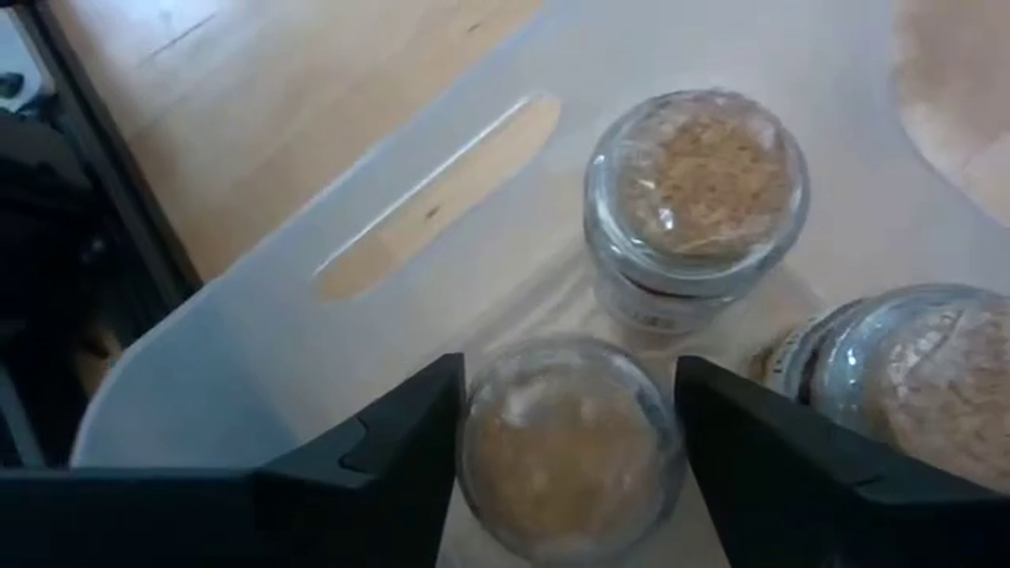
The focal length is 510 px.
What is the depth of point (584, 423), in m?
0.09
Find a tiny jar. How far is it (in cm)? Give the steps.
Pixel: (696, 172)
Opposite edges: (608, 129), (758, 279)
Span in the image = sqrt((758 - 608)^2 + (279 - 129)^2) = 212 px
Actual span: about 3.5 cm
Depth = focal length * actual span / span in the image = 510 * 3.5 / 212 = 8.4 cm
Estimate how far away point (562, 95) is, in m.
0.16
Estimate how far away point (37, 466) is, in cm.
14.8
